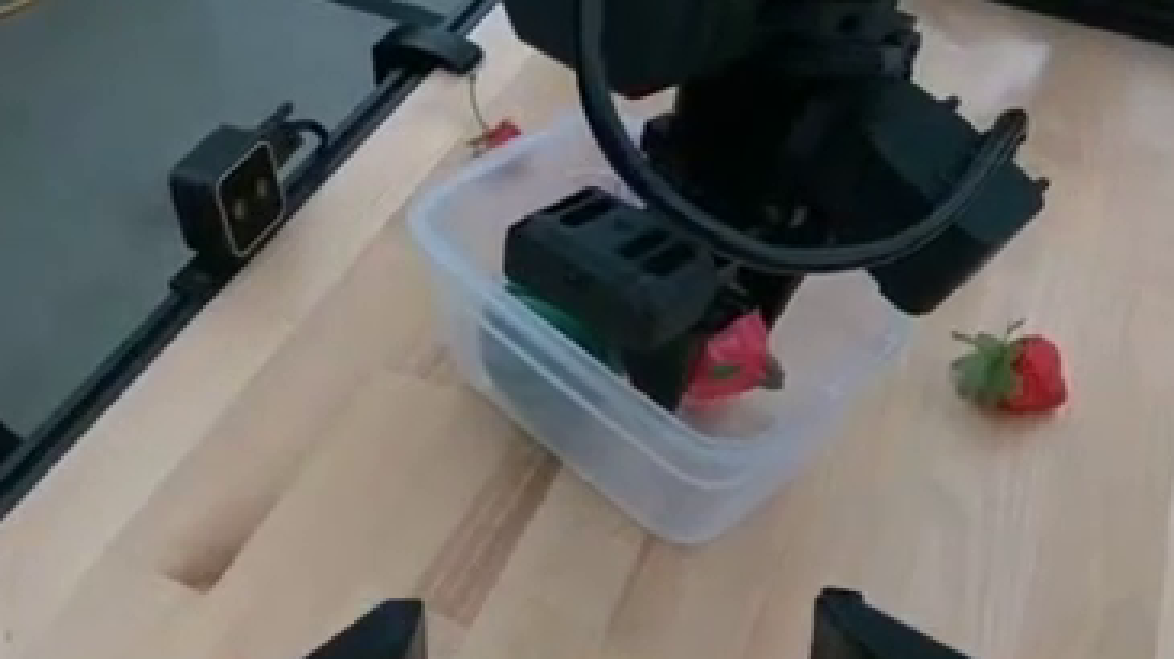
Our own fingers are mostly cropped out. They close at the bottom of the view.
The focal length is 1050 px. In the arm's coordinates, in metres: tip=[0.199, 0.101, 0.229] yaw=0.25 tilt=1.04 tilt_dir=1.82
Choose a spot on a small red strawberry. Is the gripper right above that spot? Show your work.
Small red strawberry: pixel (1005, 374)
Spot straight below the gripper: below the image
Gap right in the image: about 0.198 m
Gap up in the image: about 0.251 m
Image right, in the arm's axes = (cos(yaw), sin(yaw)) = (cos(0.25), sin(0.25)) = (0.969, 0.247)
Image up, in the arm's axes = (-sin(yaw), cos(yaw)) = (-0.247, 0.969)
Move = gap right * image right + gap up * image up = 0.198 * (0.969, 0.247) + 0.251 * (-0.247, 0.969) = (0.130, 0.292) m
Goal = tip + move = (0.199, 0.101) + (0.130, 0.292) = (0.329, 0.393) m
Distance to move = sqrt(0.130^2 + 0.292^2) = 0.320 m
Lined up (within 0.02 m)? 0.320 >= 0.02, so no
